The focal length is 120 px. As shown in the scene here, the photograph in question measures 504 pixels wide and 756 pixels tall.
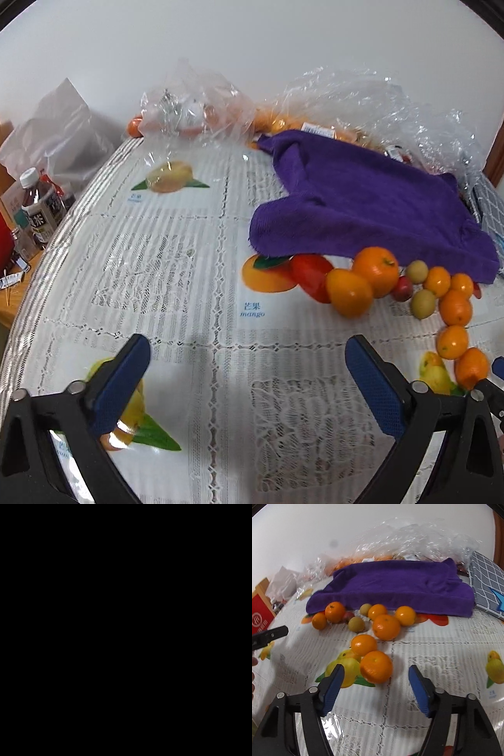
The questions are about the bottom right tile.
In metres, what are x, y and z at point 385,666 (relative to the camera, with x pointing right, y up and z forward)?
(0.008, -0.041, 0.129)

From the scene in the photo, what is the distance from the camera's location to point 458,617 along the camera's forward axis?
19.0 cm

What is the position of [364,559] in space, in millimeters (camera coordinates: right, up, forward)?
(-51, 281, 409)

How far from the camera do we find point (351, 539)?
1.378 ft

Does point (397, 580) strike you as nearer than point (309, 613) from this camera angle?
No

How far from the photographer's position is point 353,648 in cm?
15.9

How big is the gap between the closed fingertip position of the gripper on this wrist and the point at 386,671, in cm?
1.1

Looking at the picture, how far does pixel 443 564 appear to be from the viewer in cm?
29.0

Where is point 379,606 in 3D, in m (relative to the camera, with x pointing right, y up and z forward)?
(0.002, 0.039, 0.198)

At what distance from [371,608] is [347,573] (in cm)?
22.3

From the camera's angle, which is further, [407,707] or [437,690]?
[407,707]

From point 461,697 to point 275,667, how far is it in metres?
0.299

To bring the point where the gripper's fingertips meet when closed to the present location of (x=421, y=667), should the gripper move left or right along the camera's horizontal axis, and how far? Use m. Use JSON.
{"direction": "right", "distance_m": 0.058}

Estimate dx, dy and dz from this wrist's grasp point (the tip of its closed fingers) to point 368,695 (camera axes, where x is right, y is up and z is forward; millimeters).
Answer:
(-11, -38, 3)

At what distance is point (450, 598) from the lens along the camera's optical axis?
0.178m

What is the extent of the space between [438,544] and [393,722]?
0.491 m

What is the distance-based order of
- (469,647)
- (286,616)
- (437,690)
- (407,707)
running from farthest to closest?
(286,616) > (469,647) > (407,707) > (437,690)

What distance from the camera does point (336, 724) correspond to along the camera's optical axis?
0.350ft

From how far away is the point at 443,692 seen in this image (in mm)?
66

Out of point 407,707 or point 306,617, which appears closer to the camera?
point 407,707

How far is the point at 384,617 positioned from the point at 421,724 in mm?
152

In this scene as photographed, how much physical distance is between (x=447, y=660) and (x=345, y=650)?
154 millimetres

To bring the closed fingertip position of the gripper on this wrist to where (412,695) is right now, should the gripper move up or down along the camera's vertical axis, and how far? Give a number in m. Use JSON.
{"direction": "down", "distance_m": 0.035}

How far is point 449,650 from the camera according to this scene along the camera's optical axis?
0.153 m

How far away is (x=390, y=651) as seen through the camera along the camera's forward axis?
0.559 ft

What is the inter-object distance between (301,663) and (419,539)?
51.6 cm

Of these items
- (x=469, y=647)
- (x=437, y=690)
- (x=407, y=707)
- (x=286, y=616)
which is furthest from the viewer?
(x=286, y=616)
